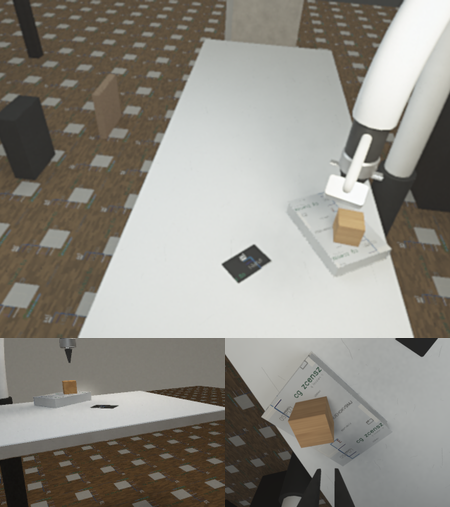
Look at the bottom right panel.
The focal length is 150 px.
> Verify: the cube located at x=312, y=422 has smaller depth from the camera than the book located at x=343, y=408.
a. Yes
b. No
a
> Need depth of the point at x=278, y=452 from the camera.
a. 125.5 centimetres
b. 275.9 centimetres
a
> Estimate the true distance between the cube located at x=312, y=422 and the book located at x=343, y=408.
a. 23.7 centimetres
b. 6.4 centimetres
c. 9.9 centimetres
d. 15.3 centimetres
b
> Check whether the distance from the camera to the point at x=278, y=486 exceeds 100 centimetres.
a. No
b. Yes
b
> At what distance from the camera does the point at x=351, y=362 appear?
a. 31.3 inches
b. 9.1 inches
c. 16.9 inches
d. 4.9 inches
b
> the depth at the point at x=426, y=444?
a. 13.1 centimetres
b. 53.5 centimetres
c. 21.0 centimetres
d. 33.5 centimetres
d
